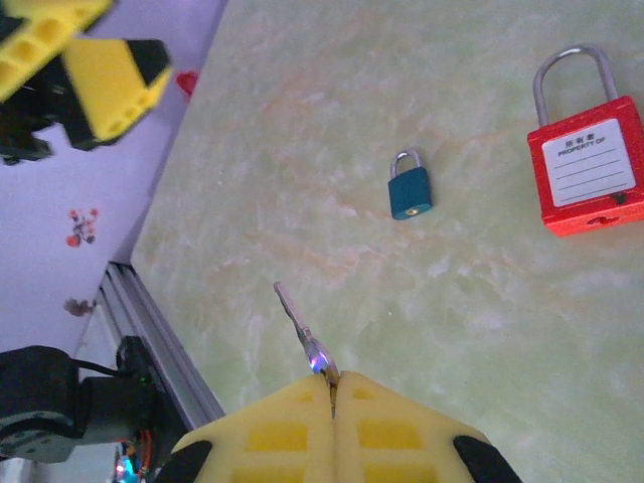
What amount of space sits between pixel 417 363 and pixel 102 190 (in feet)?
1.909

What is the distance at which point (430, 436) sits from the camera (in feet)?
0.213

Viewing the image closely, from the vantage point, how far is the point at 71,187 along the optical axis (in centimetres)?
58.3

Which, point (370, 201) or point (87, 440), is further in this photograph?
point (87, 440)

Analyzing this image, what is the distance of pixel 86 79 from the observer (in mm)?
217

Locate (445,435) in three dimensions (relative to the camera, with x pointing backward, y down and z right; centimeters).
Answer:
(-6.5, 3.2, 2.0)

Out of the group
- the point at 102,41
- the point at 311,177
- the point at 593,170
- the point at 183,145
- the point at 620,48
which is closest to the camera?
the point at 593,170

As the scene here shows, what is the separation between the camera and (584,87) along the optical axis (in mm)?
181

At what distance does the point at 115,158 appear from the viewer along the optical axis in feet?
1.982

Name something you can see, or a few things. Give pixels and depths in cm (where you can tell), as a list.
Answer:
- thin silver metal key (298, 325)
- red plastic padlock (590, 162): 15.3 cm

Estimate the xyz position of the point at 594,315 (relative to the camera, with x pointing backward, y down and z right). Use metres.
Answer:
(-0.157, 0.030, 0.109)

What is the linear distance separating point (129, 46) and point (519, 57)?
0.214 metres

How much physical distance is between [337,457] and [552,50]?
0.718ft

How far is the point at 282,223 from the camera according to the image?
32.6 centimetres

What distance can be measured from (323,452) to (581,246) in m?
0.155

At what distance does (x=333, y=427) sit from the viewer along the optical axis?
0.069 m

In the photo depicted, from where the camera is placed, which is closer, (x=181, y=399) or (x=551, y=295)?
(x=551, y=295)

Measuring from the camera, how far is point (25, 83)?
0.212 meters
